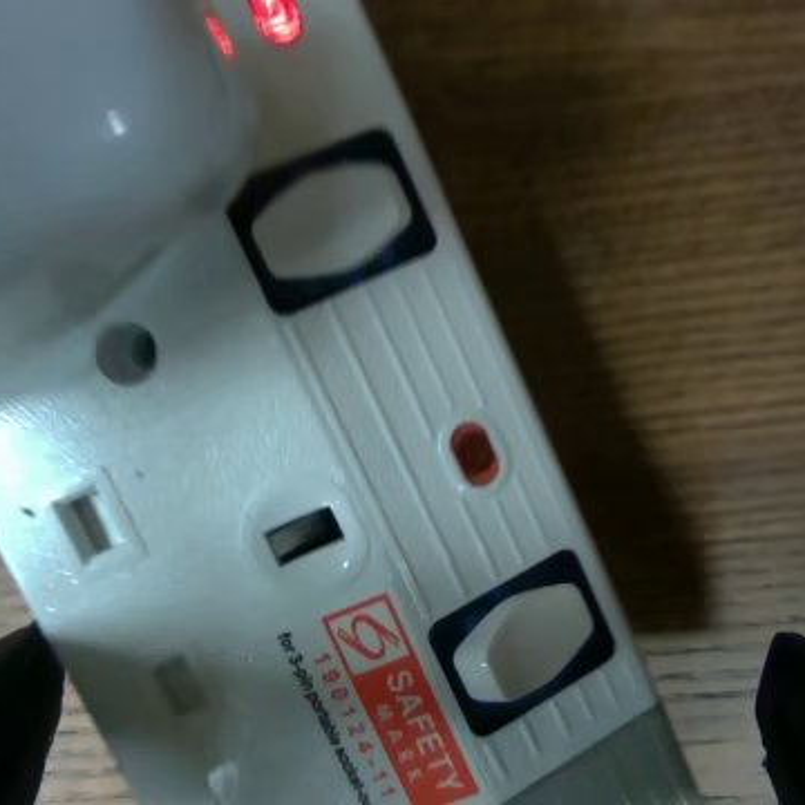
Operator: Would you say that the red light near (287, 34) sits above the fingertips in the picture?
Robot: yes
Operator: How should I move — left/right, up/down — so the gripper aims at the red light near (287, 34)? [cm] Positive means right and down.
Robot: -1.4, -7.5
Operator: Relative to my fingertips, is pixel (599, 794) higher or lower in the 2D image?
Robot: lower
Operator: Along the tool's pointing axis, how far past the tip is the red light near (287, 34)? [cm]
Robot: 1.7
